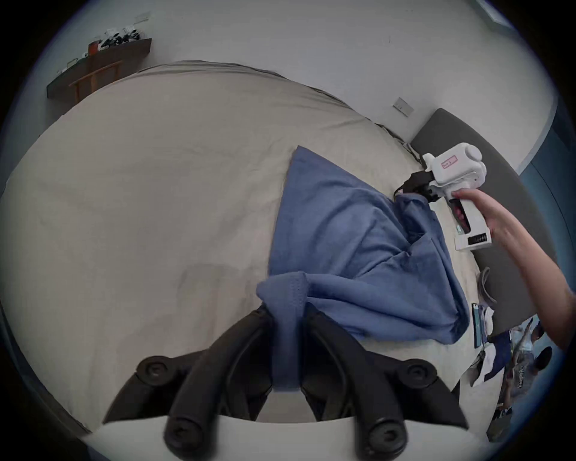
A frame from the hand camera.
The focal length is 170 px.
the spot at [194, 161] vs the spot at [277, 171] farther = spot at [277, 171]
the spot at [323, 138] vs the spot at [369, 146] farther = spot at [369, 146]
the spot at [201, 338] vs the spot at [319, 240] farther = spot at [319, 240]
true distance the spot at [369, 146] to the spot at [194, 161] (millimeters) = 551
